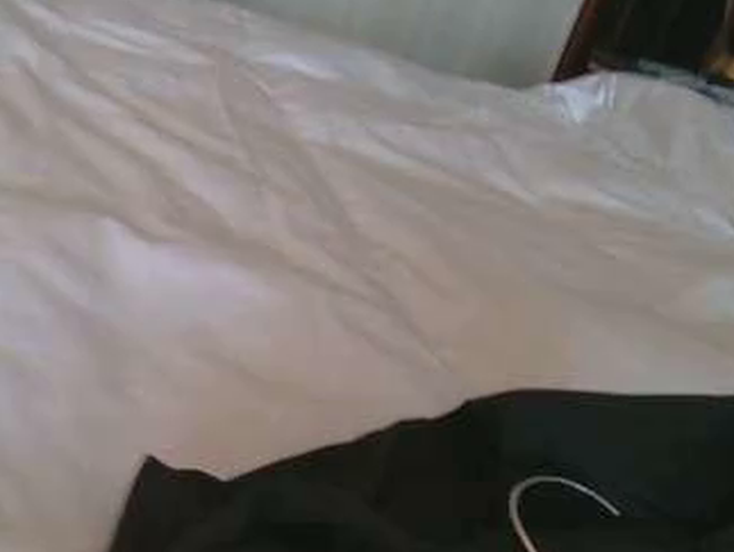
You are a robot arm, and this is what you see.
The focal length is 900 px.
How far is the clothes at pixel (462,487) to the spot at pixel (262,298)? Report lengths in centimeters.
It's about 18.0 cm.
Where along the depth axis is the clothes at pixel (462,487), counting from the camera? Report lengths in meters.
0.429 m from the camera.
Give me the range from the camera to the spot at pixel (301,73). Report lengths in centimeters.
It's roughly 120.2 cm from the lens.
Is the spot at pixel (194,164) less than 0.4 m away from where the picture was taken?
nope
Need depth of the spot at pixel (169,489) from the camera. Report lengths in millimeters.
345 mm from the camera.
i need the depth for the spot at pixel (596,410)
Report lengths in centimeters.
Close to 41.1 cm.
